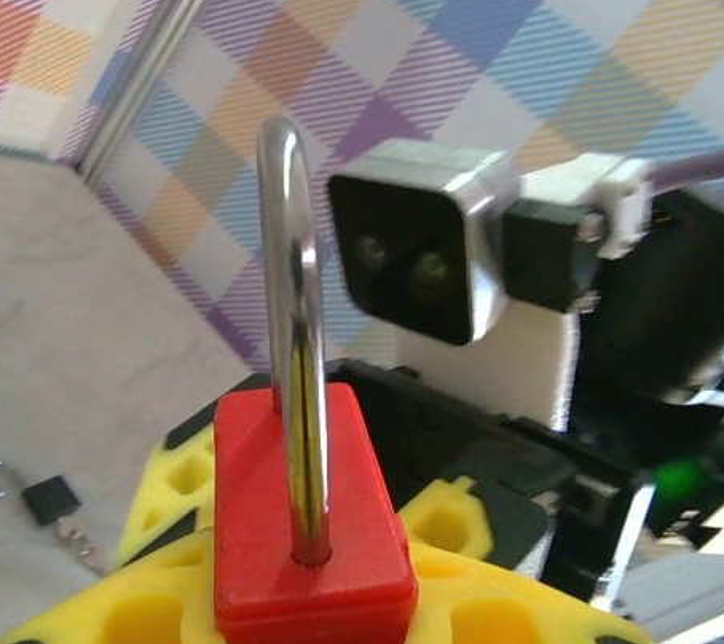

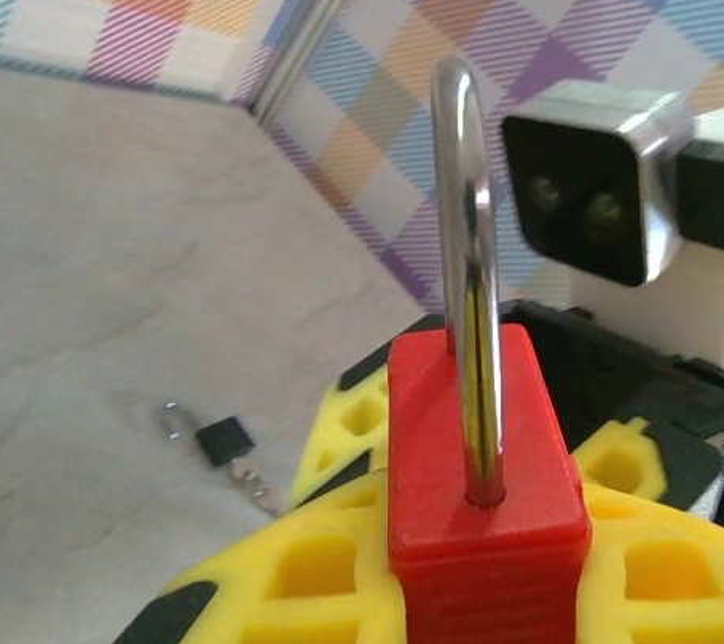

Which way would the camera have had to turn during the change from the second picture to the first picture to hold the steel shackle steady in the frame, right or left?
left
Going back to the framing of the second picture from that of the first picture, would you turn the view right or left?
left
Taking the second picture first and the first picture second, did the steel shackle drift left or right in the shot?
left
